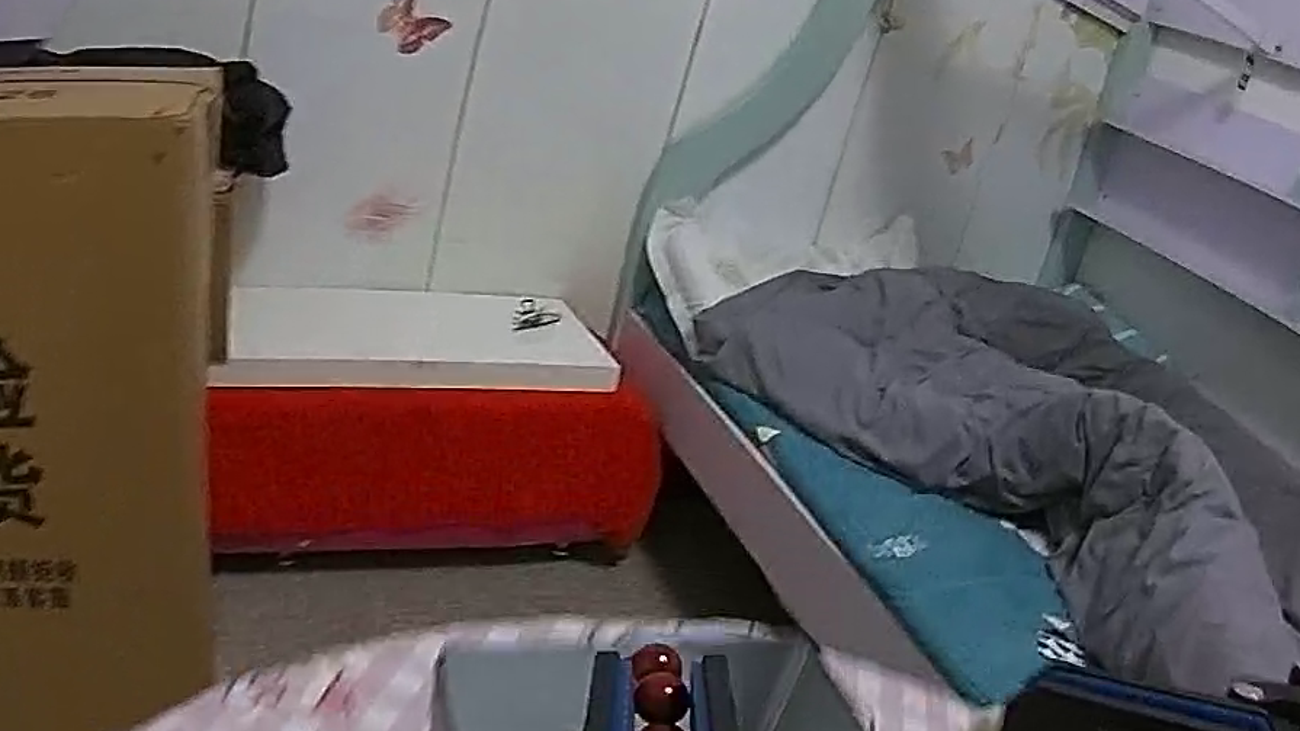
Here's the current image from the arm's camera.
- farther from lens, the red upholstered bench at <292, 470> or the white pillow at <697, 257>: the white pillow
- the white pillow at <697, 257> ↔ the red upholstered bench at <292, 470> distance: 31.6 inches
